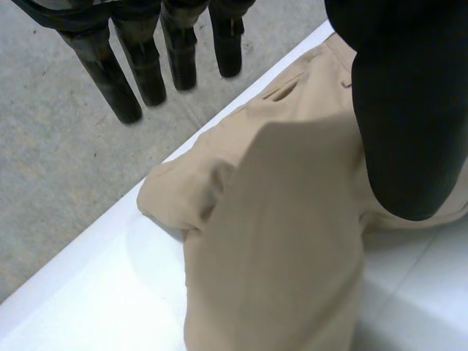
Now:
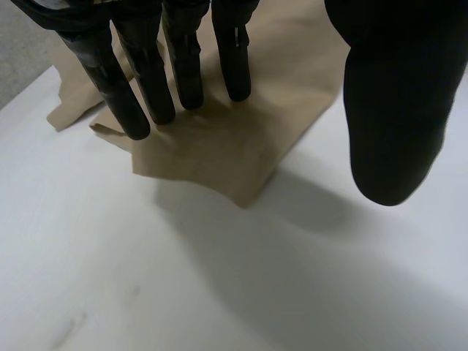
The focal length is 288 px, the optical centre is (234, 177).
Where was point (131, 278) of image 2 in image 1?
out of view
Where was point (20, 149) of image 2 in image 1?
[119, 266]
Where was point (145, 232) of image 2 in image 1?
out of view
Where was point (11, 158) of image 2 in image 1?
[109, 275]
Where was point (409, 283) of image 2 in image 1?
out of view
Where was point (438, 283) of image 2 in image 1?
out of view
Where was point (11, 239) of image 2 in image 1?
out of view
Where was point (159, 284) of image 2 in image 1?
out of view
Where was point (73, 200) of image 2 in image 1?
out of view
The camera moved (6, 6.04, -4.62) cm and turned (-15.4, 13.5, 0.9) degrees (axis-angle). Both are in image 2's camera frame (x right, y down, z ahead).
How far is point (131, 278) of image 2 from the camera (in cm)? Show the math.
In image 1: out of view, so can't triangulate
Estimated depth ≈ 18.5 cm
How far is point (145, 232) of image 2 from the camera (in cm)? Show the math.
In image 1: out of view, so can't triangulate
Estimated depth ≈ 20.3 cm
